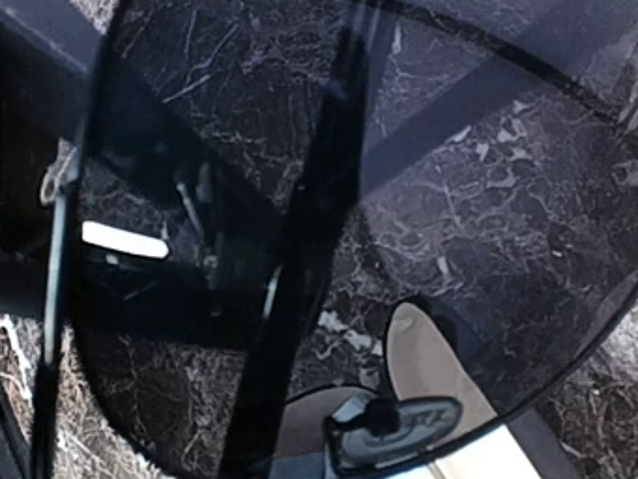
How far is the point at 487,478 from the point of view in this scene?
0.203 metres

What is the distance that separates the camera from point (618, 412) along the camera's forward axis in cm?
19.6

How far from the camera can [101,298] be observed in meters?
0.089

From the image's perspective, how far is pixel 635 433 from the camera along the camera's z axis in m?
0.191

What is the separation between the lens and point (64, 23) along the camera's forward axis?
91 mm
